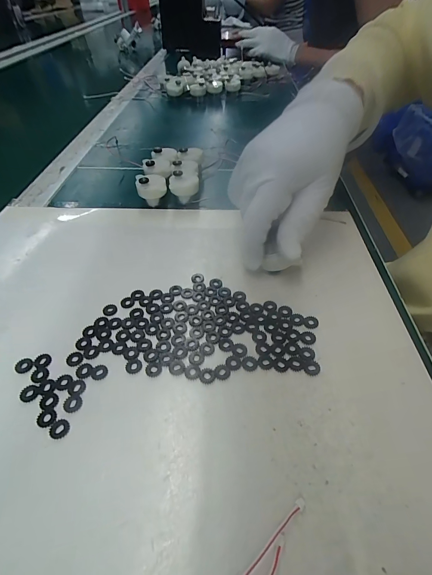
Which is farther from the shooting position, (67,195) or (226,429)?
(67,195)

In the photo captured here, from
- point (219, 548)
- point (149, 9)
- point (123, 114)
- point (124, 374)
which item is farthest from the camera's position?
point (149, 9)

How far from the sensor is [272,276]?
25.6cm

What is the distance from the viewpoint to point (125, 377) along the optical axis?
7.58 inches

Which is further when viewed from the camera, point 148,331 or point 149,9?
point 149,9

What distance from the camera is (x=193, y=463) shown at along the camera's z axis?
0.160 meters

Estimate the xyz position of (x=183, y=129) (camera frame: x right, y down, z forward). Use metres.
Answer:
(-0.055, -0.269, 0.499)

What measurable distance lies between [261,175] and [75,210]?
22.0cm

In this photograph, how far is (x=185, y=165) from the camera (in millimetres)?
340

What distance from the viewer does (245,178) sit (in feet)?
0.757

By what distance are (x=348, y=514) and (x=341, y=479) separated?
0.048ft

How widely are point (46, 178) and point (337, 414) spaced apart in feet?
1.331

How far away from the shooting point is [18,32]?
44.98 inches

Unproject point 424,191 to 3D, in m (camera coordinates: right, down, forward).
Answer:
(1.211, -0.557, 1.699)

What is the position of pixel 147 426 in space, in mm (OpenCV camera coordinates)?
(-41, 83, 174)

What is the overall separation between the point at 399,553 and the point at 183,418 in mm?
119

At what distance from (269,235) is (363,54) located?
190 mm

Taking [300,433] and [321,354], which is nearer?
[300,433]

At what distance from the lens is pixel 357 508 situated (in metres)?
0.145

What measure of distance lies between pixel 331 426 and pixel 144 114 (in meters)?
0.574

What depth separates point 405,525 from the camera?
139 millimetres

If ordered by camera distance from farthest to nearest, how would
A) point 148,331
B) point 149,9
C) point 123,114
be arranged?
1. point 149,9
2. point 123,114
3. point 148,331

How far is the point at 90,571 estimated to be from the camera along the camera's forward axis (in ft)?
0.431
